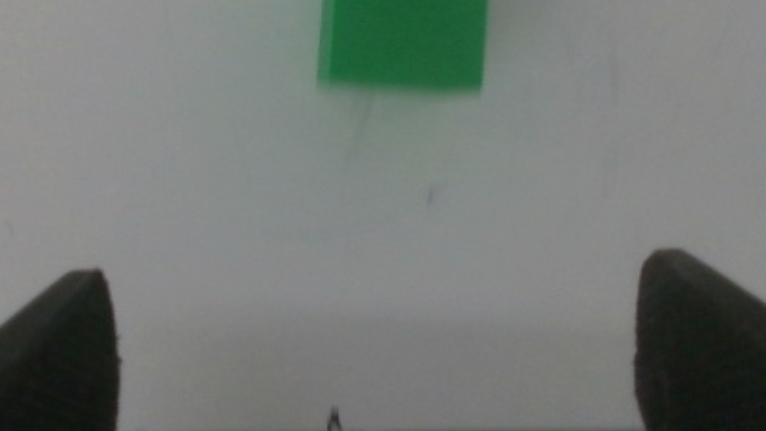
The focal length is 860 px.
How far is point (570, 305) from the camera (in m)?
0.324
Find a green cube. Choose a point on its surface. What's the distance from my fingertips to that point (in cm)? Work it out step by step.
Where the fingertips would meet: pixel (384, 331), depth ≈ 11.9 cm
Green cube: pixel (405, 10), depth ≈ 26.7 cm
Forward = object depth - fingertip depth = 26.7 - 11.9 = 14.8 cm
Right of the fingertips ≈ 1.2 cm
Down from the fingertips ≈ -6.2 cm
Straight-line distance = √(forward² + right² + down²) = √(14.8² + 1.2² + (-6.2)²) = 16.1 cm
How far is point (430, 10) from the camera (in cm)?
26.8
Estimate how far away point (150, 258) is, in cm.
30.8
